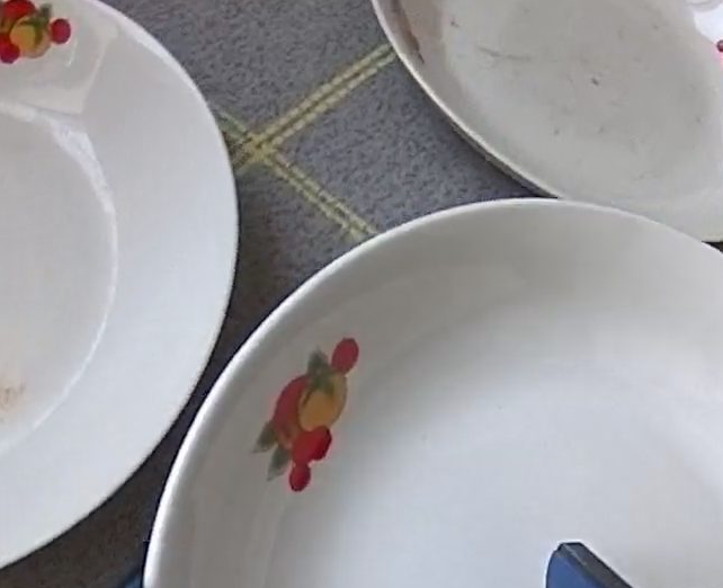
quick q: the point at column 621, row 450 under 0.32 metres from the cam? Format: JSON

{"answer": true}

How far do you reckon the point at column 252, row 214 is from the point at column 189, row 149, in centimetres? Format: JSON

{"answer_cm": 3.6}

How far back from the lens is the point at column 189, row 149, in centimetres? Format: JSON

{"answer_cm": 22.0}

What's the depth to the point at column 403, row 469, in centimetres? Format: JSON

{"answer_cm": 16.3}

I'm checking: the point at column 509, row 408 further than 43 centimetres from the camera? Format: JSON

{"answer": false}

